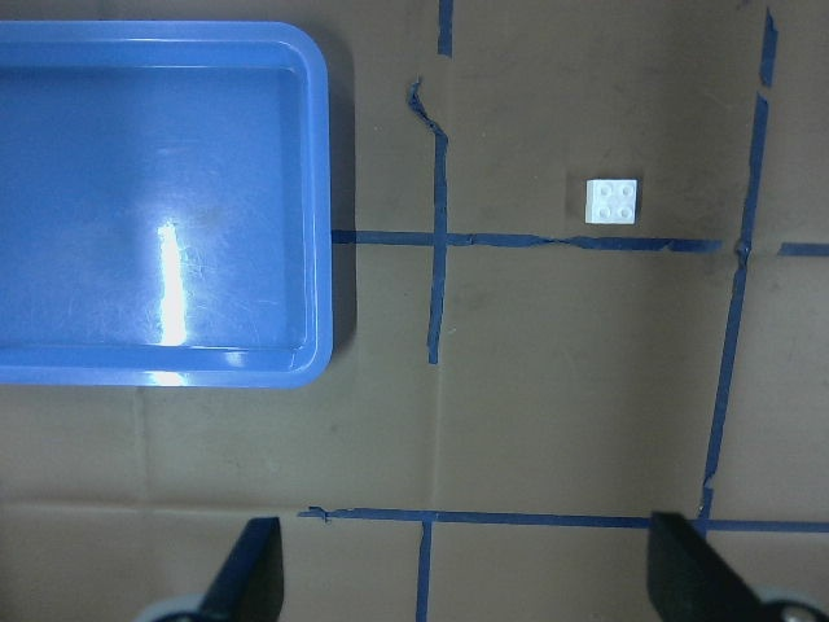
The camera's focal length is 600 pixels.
Question: How much left-right adjustment before the fingers are lined up with the block located at <612, 197>?
Answer: right by 5.1 inches

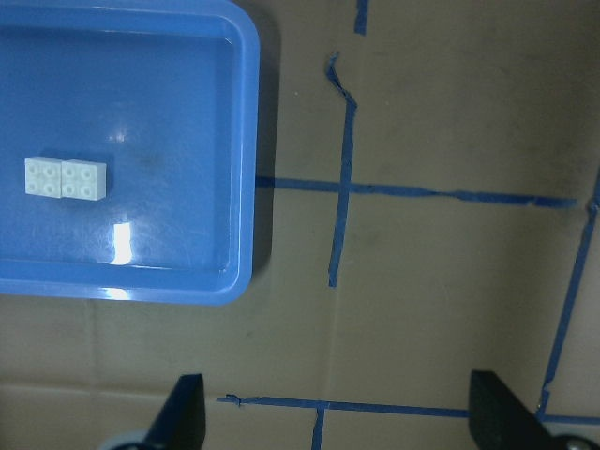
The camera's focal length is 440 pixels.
Question: How much left-right adjustment before the fingers are lined up with the block located at <42, 171>?
Answer: left by 9.6 inches

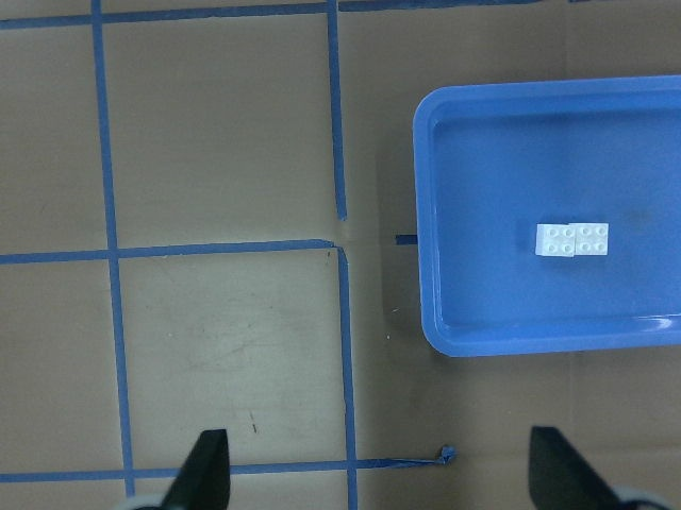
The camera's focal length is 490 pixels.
Question: How much left-right adjustment before the fingers are lined up with the block located at <554, 238>?
Answer: right by 7.7 inches

